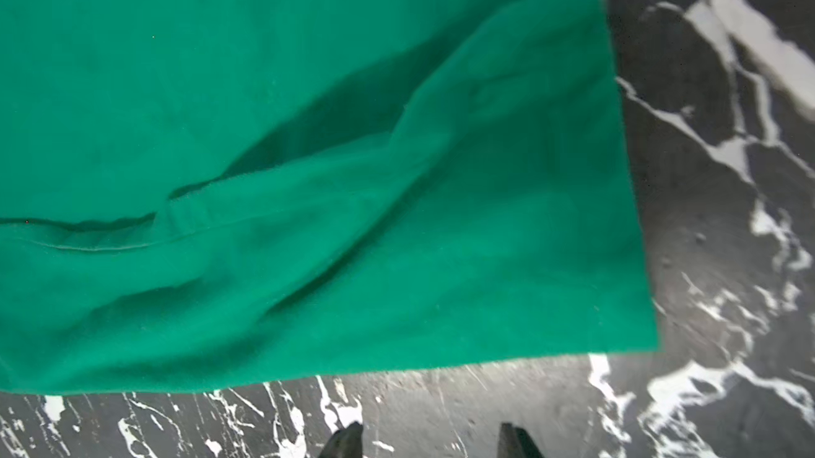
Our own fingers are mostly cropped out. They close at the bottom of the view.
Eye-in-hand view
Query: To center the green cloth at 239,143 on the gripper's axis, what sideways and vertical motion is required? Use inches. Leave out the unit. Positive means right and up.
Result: (-3.1, 1.4)
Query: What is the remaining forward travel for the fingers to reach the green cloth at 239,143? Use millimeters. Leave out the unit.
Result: 97
